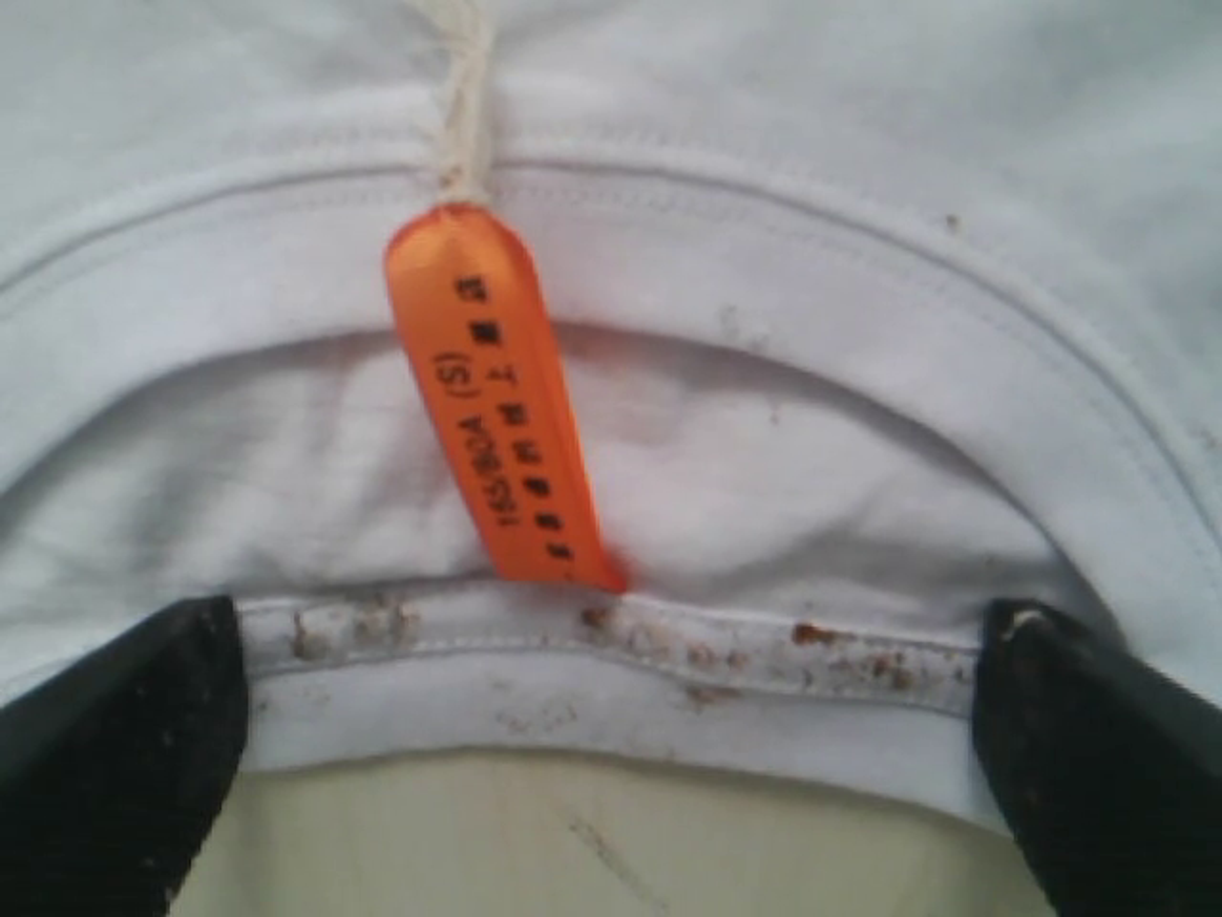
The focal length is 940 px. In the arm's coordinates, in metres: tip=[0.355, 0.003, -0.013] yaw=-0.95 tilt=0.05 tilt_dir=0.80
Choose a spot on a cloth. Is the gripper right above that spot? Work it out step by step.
Cloth: pixel (875, 256)
Where the gripper would land: (620, 665)
Error right in the picture ≈ 0.029 m
Error up in the picture ≈ 0.052 m
Picture right, in the arm's axes = (cos(yaw), sin(yaw)) = (cos(-0.95), sin(-0.95)) = (0.582, -0.813)
Picture up, in the arm's axes = (-sin(yaw), cos(yaw)) = (0.813, 0.582)
Move = error right × picture right + error up × picture up = 0.029 × (0.582, -0.813) + 0.052 × (0.813, 0.582) = (0.059, 0.007) m
New position = tip + move = (0.355, 0.003) + (0.059, 0.007) = (0.414, 0.010) m
Distance to move = √(0.059² + 0.007²) = 0.059 m
Lined up (within 0.02 m)? 0.059 ≥ 0.02, so no
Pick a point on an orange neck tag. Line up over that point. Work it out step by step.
Orange neck tag: pixel (478, 339)
Where the gripper would land: (620, 665)
Error right in the picture ≈ -0.015 m
Error up in the picture ≈ 0.045 m
Picture right, in the arm's axes = (cos(yaw), sin(yaw)) = (cos(-0.95), sin(-0.95)) = (0.582, -0.813)
Picture up, in the arm's axes = (-sin(yaw), cos(yaw)) = (0.813, 0.582)
Move = error right × picture right + error up × picture up = -0.015 × (0.582, -0.813) + 0.045 × (0.813, 0.582) = (0.028, 0.038) m
New position = tip + move = (0.355, 0.003) + (0.028, 0.038) = (0.383, 0.041) m
Distance to move = √(0.028² + 0.038²) = 0.047 m
Lined up to begin with (within 0.02 m)? 0.047 ≥ 0.02, so no
